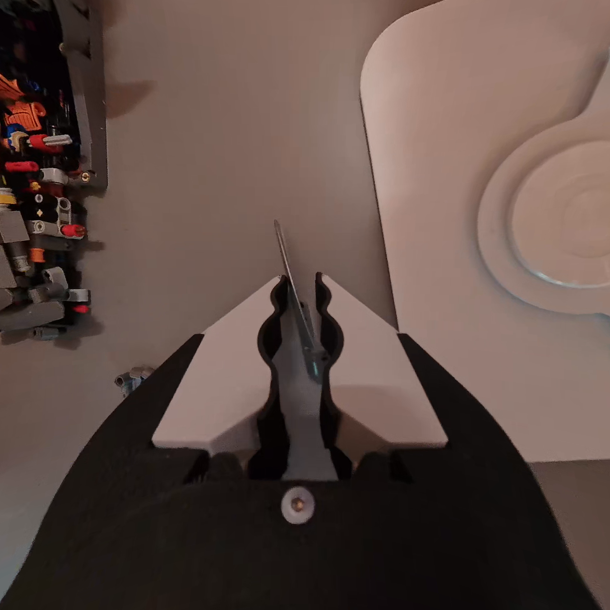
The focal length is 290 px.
Q: In this picture, how far from the camera is pixel [28, 468]?
A: about 8.5 in
Q: how far is it the thin metal blade near [285, 255] to pixel [28, 468]
A: about 10.0 in
Q: Measured from the camera, is pixel [161, 572] farther than pixel [522, 26]? Return a boolean.
A: false
Q: Let me know the depth of pixel [248, 172].
A: about 6.6 in
